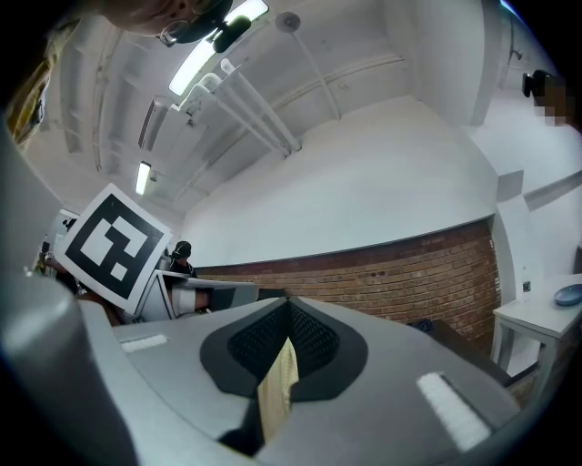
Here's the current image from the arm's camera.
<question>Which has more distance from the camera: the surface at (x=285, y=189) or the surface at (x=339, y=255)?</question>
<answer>The surface at (x=285, y=189).</answer>
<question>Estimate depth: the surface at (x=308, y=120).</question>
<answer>Approx. 152 cm.</answer>
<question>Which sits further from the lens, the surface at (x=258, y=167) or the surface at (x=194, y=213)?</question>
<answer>The surface at (x=194, y=213).</answer>
